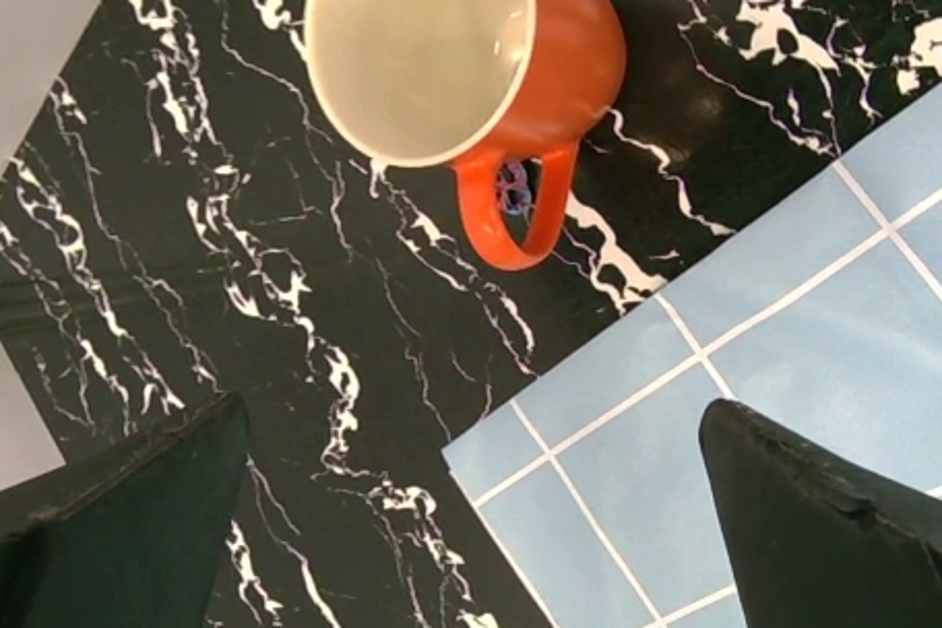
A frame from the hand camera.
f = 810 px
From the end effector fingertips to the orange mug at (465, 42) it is 20.7 cm.
